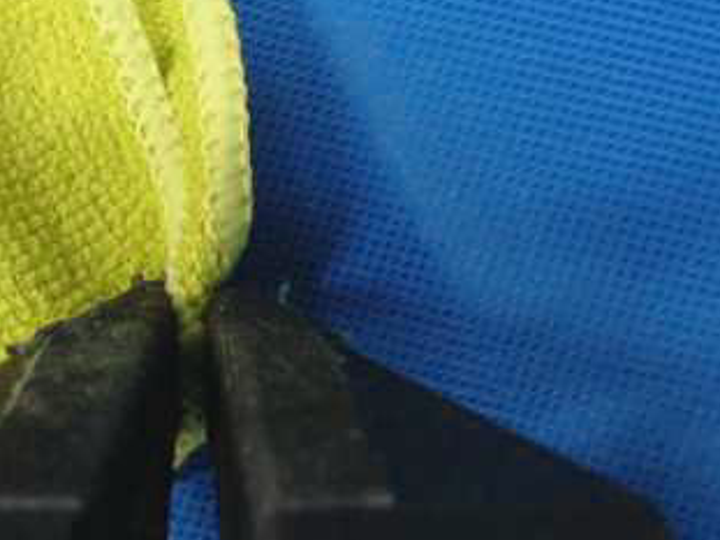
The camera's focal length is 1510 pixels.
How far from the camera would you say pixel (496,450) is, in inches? 3.9 inches.
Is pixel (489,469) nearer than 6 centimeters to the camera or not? No.
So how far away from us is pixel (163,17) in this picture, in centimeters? 15.7 centimeters.
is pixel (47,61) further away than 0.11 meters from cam Yes.
